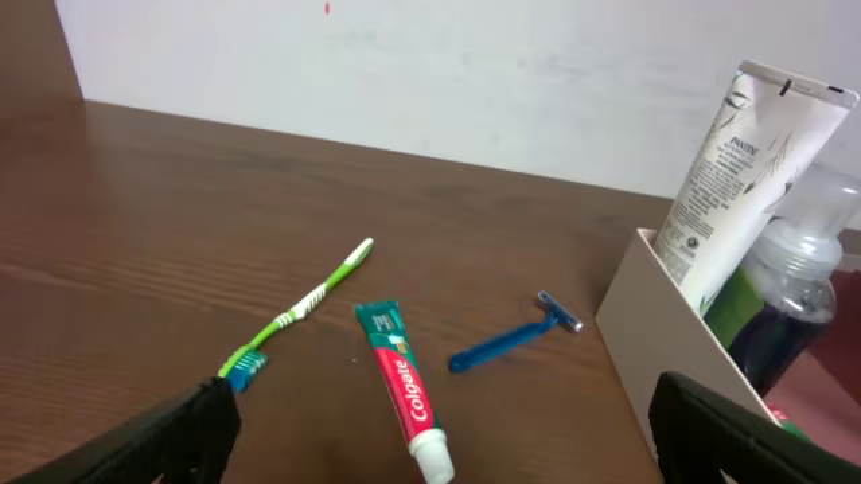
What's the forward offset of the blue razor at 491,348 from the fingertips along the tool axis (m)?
0.181 metres
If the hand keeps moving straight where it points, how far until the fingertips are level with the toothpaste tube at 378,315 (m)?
0.196 metres
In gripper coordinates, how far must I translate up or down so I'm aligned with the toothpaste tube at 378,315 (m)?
down: 0.118 metres
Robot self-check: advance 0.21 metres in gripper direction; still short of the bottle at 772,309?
no
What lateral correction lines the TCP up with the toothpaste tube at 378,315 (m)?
left: 0.040 metres
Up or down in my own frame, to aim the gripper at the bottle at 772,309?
down
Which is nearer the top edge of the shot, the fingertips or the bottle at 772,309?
the bottle at 772,309
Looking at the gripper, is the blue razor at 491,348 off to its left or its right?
right
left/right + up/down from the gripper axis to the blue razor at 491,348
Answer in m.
right: 0.043 metres, down: 0.137 metres
